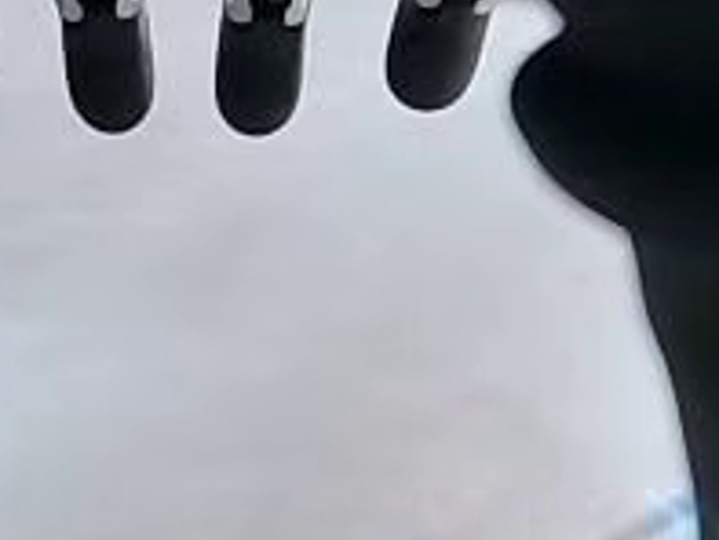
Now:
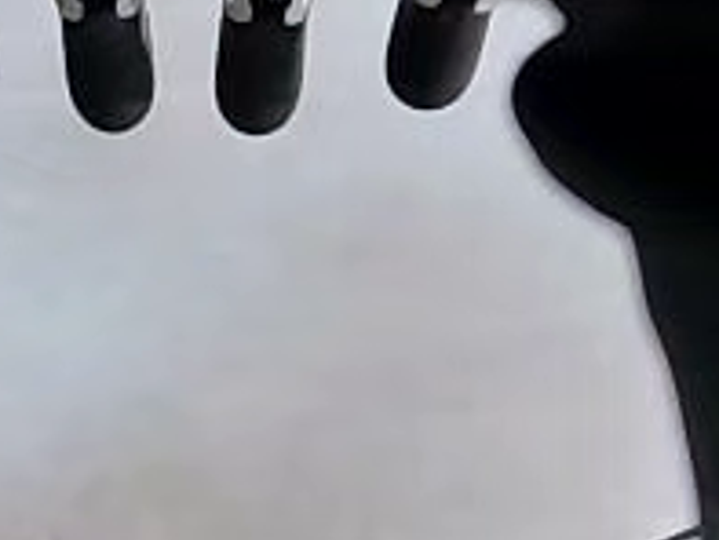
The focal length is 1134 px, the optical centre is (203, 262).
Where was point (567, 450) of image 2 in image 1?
[502, 489]
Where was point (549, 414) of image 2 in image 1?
[482, 458]
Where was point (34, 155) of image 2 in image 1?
out of view
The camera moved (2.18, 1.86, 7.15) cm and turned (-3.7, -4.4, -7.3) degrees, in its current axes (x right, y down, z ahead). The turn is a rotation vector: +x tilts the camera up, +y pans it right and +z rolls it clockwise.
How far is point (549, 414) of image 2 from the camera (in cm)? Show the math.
In image 1: (482, 458)
Lens distortion: small
With the camera's turn undone = (482, 458) rotated by (3.7, 4.4, 7.3) degrees = (550, 427)
Shift in y = 427 - 414 = 13 px
Pixels from centre = 427 - 262 = 165 px
Depth = (focal length * move down - pixels from centre * move ahead) / shift = (1134 * 1.86 - 165 * 7.15) / 13 = (2109.24 - 1179.75) / 13 = 929.49 / 13 = 71.5 cm
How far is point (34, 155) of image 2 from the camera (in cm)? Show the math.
In image 1: out of view, so can't triangulate
Estimated depth ~ 79.4 cm
